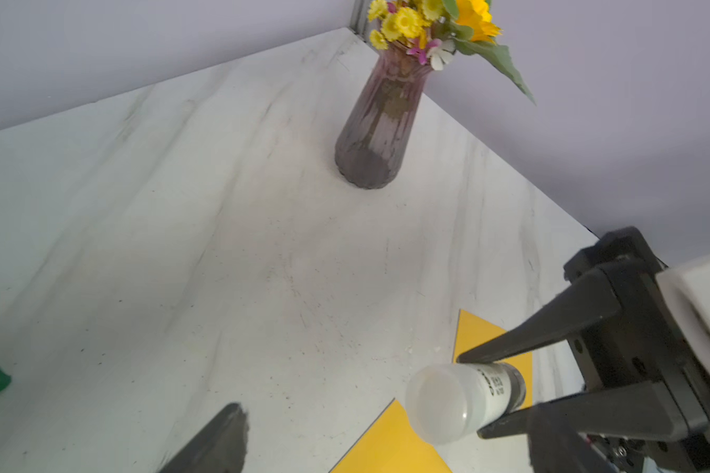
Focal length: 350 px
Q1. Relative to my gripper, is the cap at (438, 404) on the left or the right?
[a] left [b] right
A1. b

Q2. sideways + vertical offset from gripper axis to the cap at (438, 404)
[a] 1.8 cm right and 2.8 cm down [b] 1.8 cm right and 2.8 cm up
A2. a

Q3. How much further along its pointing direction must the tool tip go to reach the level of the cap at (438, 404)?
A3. 2.7 cm.

